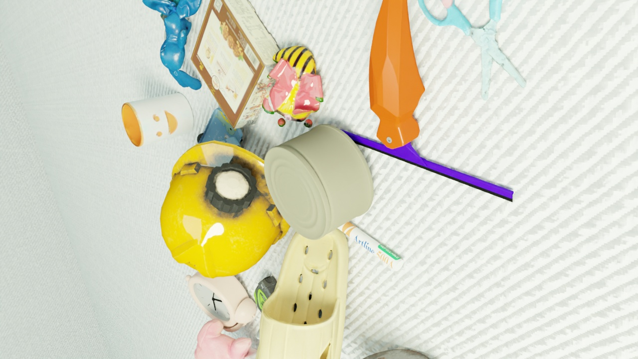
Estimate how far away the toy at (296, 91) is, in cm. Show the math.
Endpoints: (304, 46), (305, 126)
Actual size ~ 10.1 cm
Size in the image = sqrt((305 - 304)**2 + (126 - 46)**2) = 80 px
Focal length ~ 460 px
Depth = focal length * actual size / size in the image = 460 * 10.1 / 80 = 58.1 cm
